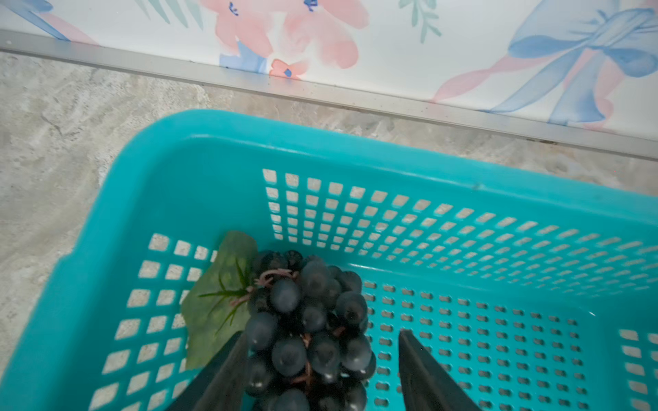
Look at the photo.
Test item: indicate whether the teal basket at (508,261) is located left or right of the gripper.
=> right
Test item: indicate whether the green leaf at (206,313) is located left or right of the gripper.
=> left
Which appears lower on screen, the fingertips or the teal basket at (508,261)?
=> the fingertips
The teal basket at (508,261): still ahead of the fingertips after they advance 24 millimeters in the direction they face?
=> yes
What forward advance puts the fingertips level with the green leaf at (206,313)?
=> roughly 0.029 meters
